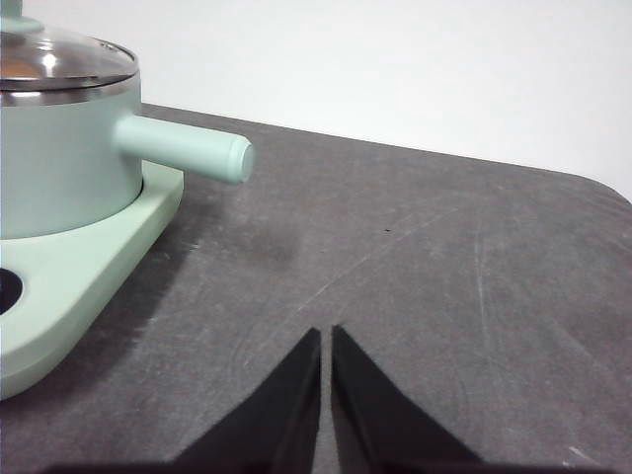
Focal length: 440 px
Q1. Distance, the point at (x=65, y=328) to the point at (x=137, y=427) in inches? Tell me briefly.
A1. roughly 2.5 inches

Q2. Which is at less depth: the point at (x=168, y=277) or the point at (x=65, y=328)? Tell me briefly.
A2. The point at (x=65, y=328) sits closer.

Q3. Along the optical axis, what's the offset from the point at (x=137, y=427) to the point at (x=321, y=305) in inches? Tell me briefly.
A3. The point at (x=321, y=305) is farther by 4.3 inches.

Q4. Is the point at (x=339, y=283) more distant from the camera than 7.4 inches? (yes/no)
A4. yes

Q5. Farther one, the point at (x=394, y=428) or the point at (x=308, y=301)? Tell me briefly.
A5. The point at (x=308, y=301) is deeper.

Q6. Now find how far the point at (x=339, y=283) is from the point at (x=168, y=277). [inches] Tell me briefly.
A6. About 5.4 inches apart.

